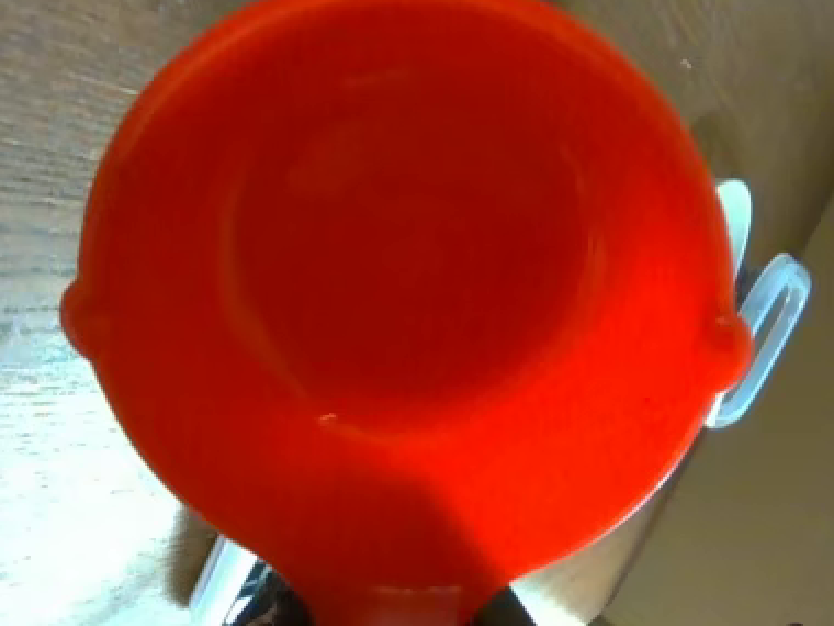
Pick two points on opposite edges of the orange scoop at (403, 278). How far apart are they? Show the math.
Physical size ≈ 6.9 cm
Edge pixels: (232, 18), (580, 546)
Apparent size = √((580 − 232)² + (546 − 18)²) = 632 px
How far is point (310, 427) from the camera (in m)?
0.092
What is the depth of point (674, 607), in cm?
94.8
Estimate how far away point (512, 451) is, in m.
0.093
